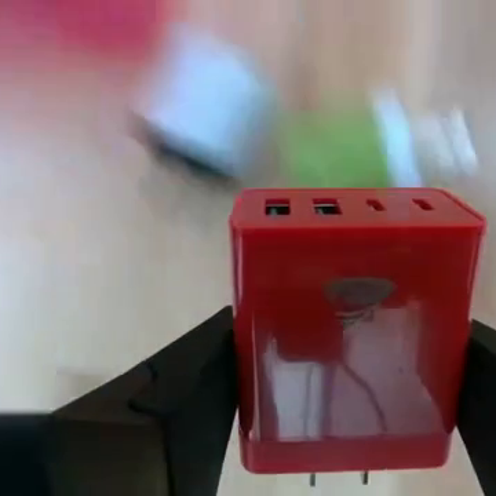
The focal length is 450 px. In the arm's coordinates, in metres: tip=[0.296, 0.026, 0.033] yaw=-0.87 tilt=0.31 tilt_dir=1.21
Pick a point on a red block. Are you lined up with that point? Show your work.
Red block: at (354, 331)
Where the gripper would land: (343, 326)
Gap right in the image ≈ 0.004 m
Gap up in the image ≈ 0.006 m
Image right, in the arm's axes = (cos(yaw), sin(yaw)) = (cos(-0.87), sin(-0.87)) = (0.645, -0.764)
Image up, in the arm's axes = (-sin(yaw), cos(yaw)) = (0.764, 0.645)
Move = gap right × image right + gap up × image up = 0.004 × (0.645, -0.764) + 0.006 × (0.764, 0.645) = (0.007, 0.001) m
Goal = tip + move = (0.296, 0.026) + (0.007, 0.001) = (0.303, 0.027) m
Distance to move = √(0.007² + 0.001²) = 0.007 m
Lined up (within 0.02 m)? 0.007 < 0.02, so yes
